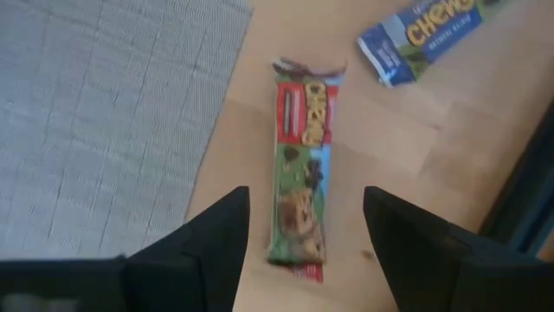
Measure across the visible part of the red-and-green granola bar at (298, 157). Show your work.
True span ~ 10.8 cm
Endpoints: (287, 265), (308, 68)
Span in pixels = sqrt((308 - 287)**2 + (265 - 68)**2) = 198 px
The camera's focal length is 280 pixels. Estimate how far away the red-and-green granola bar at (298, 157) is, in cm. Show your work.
Depth = focal length * true span / span in pixels = 280 * 10.8 / 198 = 15.3 cm
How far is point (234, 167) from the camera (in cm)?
15.9
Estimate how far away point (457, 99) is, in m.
0.152
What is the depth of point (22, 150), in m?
0.157
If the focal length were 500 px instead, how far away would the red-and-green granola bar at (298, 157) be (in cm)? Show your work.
Depth = focal length * true span / span in pixels = 500 * 10.8 / 198 = 27.3 cm
